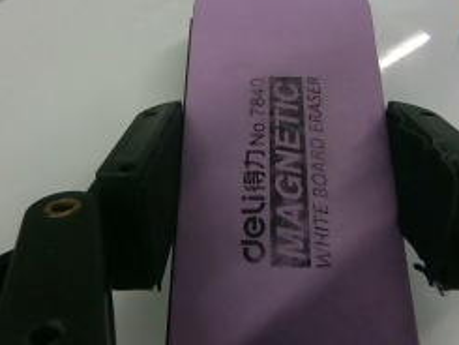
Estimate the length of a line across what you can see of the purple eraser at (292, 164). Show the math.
Physical size ≈ 4.4 cm
Edges: (184, 164), (390, 164)
Size in pixels = 390 − 184 = 206 px
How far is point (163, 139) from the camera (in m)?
0.079
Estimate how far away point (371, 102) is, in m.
0.092
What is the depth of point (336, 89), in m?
0.094
